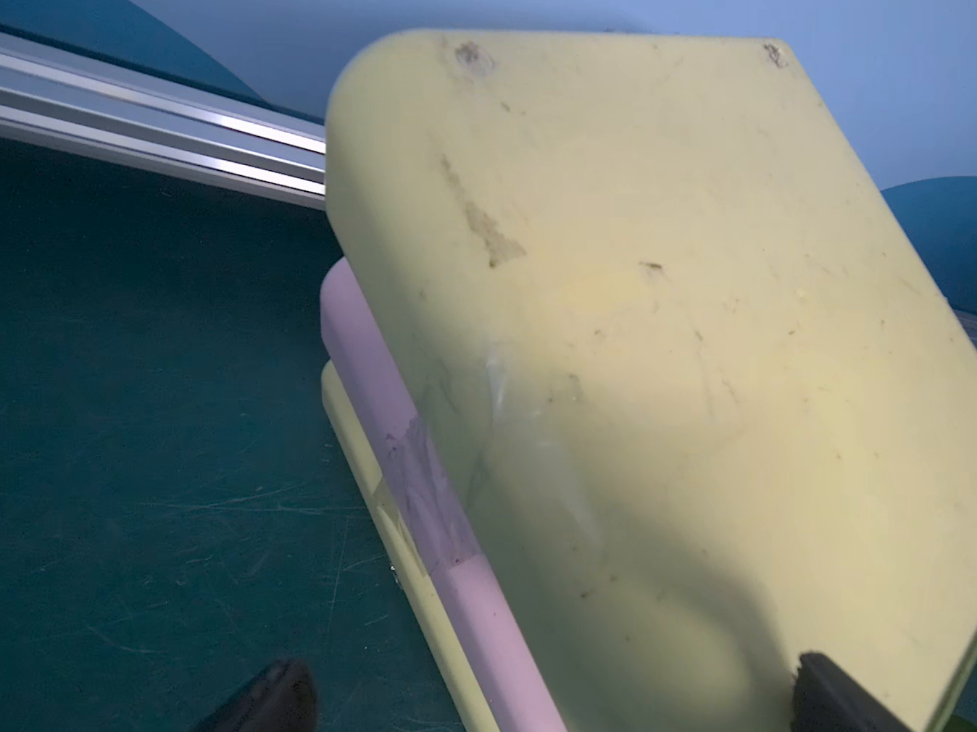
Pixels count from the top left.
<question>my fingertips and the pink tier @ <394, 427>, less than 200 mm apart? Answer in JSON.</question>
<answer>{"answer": true}</answer>
